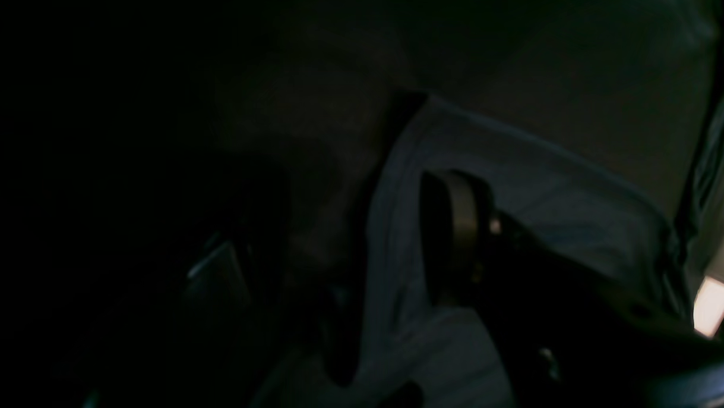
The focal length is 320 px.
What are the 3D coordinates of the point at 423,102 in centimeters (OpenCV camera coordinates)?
(3.0, -5.0, 15.9)

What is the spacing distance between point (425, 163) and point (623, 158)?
0.694ft

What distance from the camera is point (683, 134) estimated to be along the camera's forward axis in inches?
12.45

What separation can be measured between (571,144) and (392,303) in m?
0.17

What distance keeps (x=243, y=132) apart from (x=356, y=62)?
0.06 m

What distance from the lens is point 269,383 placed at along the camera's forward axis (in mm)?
168

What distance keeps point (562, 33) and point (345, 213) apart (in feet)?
0.56

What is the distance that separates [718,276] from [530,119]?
64.9 centimetres

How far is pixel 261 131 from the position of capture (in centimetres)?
12.8

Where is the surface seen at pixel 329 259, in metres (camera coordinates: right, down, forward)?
(-0.016, 0.028, 0.162)

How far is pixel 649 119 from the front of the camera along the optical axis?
10.82 inches

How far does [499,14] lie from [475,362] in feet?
0.80

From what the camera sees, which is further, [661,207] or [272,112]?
[661,207]

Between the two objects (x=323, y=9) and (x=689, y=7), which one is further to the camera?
(x=689, y=7)

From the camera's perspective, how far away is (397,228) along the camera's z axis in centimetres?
17.6

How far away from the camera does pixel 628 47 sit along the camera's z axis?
229 millimetres

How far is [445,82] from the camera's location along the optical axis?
0.16 meters

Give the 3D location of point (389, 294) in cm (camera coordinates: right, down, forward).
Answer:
(1.6, 5.3, 18.9)

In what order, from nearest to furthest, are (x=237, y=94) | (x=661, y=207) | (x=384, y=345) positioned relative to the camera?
(x=237, y=94) < (x=384, y=345) < (x=661, y=207)

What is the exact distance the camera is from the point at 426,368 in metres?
0.23

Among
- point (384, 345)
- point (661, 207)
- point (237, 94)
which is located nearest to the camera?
point (237, 94)

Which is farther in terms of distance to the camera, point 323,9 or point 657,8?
point 657,8

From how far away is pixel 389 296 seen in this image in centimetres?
18.9
